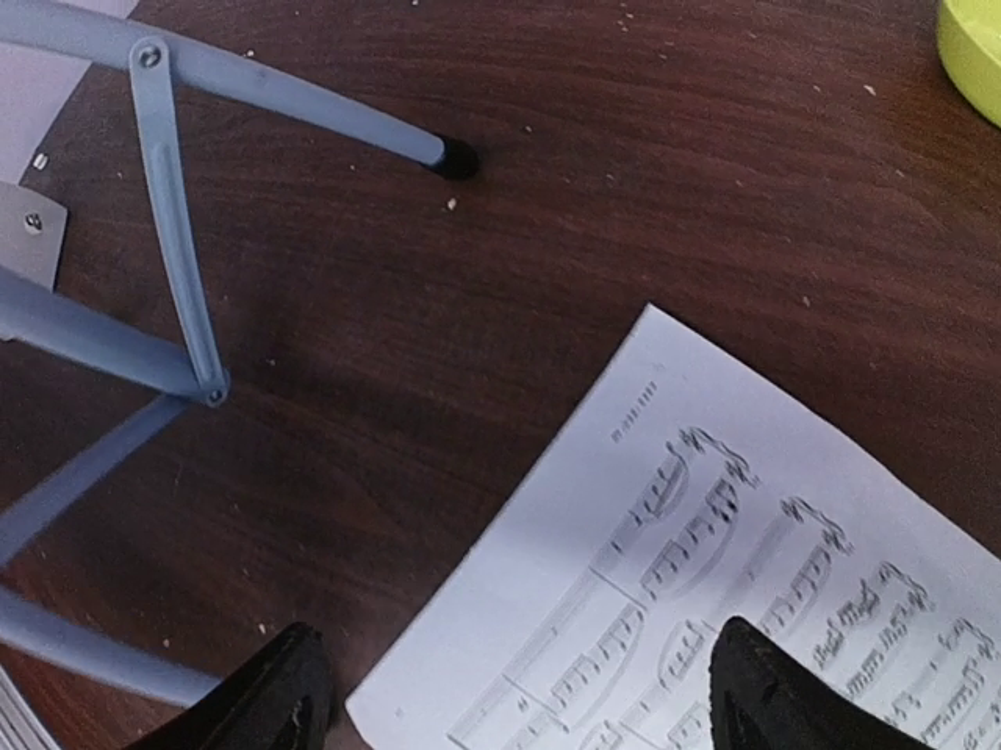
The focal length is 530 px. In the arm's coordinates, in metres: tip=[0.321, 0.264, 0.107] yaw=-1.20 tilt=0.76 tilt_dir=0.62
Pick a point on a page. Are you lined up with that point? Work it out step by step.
Page: at (693, 500)
Spot straight below the gripper: (577, 600)
Gap right in the image ≈ 0.043 m
Gap up in the image ≈ 0.035 m
Image right, in the arm's axes = (cos(yaw), sin(yaw)) = (cos(-1.20), sin(-1.20)) = (0.362, -0.932)
Image up, in the arm's axes = (-sin(yaw), cos(yaw)) = (0.932, 0.362)
Move = gap right × image right + gap up × image up = 0.043 × (0.362, -0.932) + 0.035 × (0.932, 0.362) = (0.048, -0.027) m
Target = tip + move = (0.321, 0.264) + (0.048, -0.027) = (0.369, 0.237) m
Distance to move = √(0.048² + (-0.027)²) = 0.055 m
Lined up (within 0.02 m)? 0.055 ≥ 0.02, so no
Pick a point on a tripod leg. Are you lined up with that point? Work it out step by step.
Tripod leg: at (196, 71)
Spot straight below the gripper: (577, 600)
Gap right in the image ≈ -0.079 m
Gap up in the image ≈ 0.141 m
Image right, in the arm's axes = (cos(yaw), sin(yaw)) = (cos(-1.20), sin(-1.20)) = (0.362, -0.932)
Image up, in the arm's axes = (-sin(yaw), cos(yaw)) = (0.932, 0.362)
Move = gap right × image right + gap up × image up = -0.079 × (0.362, -0.932) + 0.141 × (0.932, 0.362) = (0.103, 0.125) m
Target = tip + move = (0.321, 0.264) + (0.103, 0.125) = (0.424, 0.389) m
Distance to move = √(0.103² + 0.125²) = 0.162 m
Lined up (within 0.02 m)? 0.162 ≥ 0.02, so no
